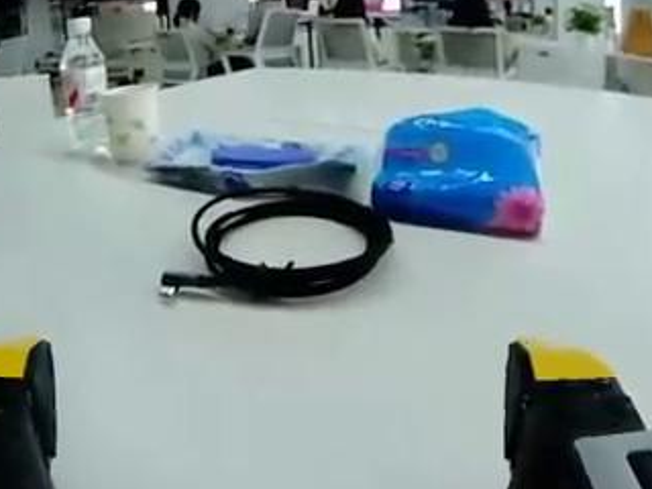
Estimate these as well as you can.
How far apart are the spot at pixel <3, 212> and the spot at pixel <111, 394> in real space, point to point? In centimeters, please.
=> approximately 27.6 cm
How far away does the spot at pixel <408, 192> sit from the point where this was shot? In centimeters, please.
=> approximately 31.8 cm
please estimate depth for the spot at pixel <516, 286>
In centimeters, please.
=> approximately 24.7 cm
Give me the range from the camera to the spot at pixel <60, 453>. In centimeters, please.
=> approximately 13.8 cm
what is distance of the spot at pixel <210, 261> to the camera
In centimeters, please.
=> approximately 25.9 cm
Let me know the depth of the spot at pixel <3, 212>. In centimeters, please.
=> approximately 32.8 cm
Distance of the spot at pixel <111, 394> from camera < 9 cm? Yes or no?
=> no
